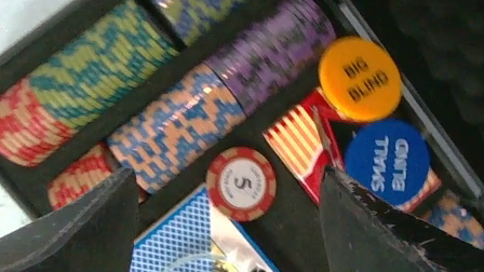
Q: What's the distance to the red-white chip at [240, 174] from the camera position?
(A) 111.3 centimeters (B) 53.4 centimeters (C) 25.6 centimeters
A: (C) 25.6 centimeters
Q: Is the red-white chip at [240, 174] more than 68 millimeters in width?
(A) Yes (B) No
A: (B) No
